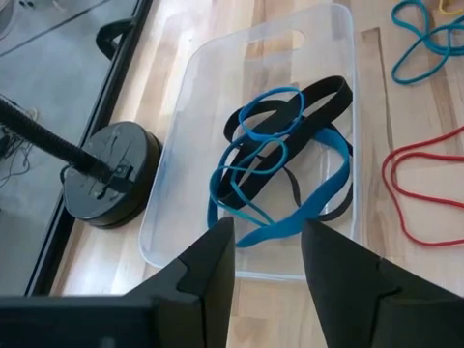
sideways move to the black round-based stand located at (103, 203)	left 15.3 cm
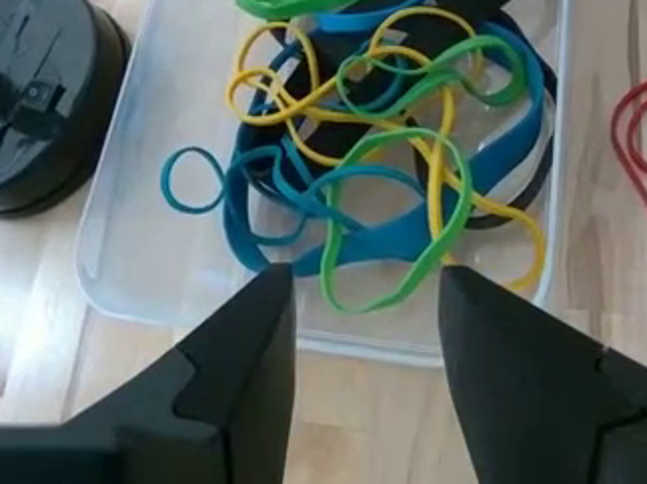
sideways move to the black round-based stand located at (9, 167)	left 15.3 cm
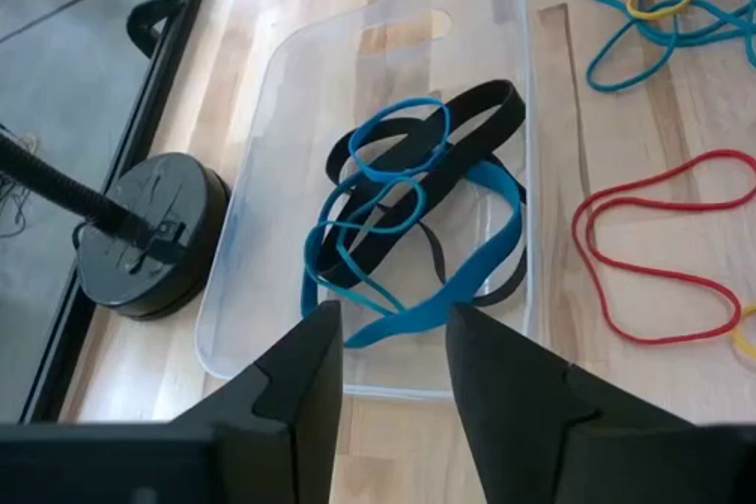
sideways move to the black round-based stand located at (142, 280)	left 15.1 cm
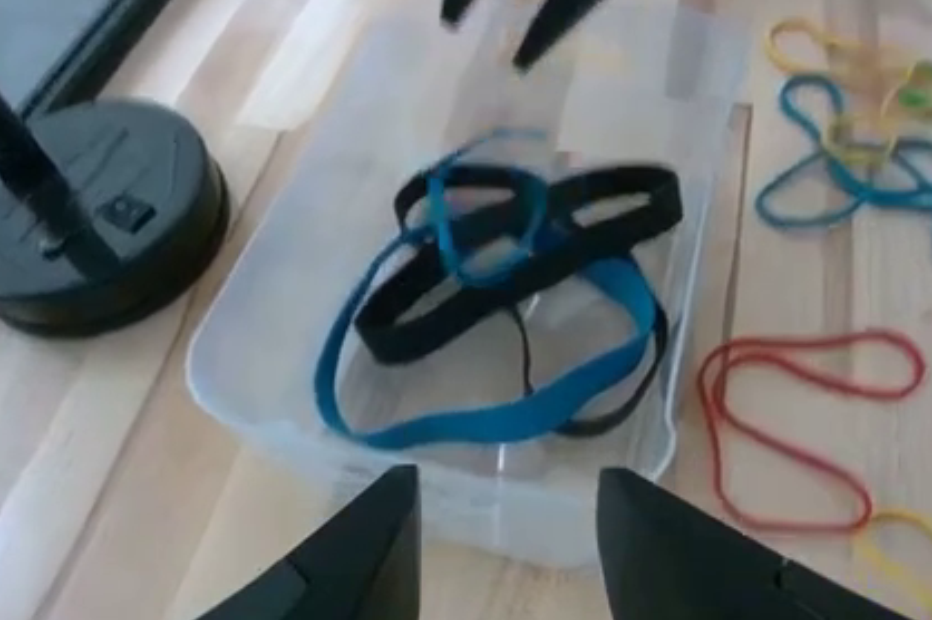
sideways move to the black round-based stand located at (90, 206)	left 17.0 cm
